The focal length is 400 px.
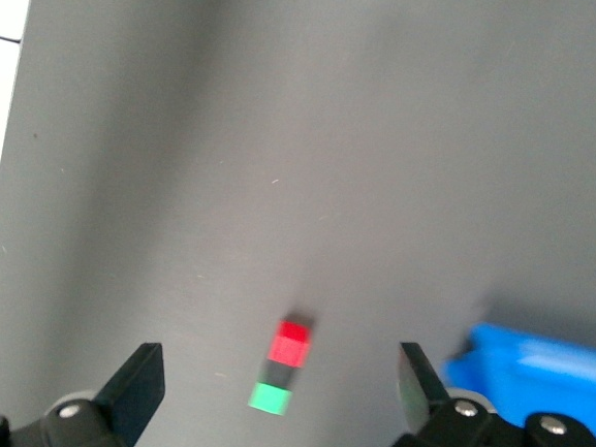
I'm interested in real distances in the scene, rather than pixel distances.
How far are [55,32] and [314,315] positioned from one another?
427 millimetres

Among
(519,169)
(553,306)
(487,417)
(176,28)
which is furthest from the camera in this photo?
(553,306)

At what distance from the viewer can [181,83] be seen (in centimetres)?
43.1

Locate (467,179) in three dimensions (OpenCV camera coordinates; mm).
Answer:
(193, -51, 453)

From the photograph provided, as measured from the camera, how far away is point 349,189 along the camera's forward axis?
1.497 ft

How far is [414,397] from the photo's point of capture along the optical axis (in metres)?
0.127

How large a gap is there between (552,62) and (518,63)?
3.7 centimetres

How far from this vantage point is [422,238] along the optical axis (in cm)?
46.9

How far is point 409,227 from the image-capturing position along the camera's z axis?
466mm

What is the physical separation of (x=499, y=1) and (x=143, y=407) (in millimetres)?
484

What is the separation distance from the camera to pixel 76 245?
1.545 ft

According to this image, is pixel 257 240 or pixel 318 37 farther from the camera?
pixel 257 240

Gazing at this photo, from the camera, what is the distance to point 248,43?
422 mm

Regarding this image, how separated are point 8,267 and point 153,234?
179 mm

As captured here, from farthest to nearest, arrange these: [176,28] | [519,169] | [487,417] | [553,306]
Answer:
1. [553,306]
2. [519,169]
3. [176,28]
4. [487,417]

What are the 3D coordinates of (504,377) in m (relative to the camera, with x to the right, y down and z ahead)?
(0.231, 0.172, 0.445)

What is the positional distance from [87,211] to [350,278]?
31.9cm

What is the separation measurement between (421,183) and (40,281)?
466 mm

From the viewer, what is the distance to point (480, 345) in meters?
0.423

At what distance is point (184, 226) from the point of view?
0.466m

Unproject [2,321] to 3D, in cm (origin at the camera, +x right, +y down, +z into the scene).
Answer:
(-36.1, 12.0, 48.7)

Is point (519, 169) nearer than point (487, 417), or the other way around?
point (487, 417)

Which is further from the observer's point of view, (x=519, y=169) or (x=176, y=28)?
(x=519, y=169)
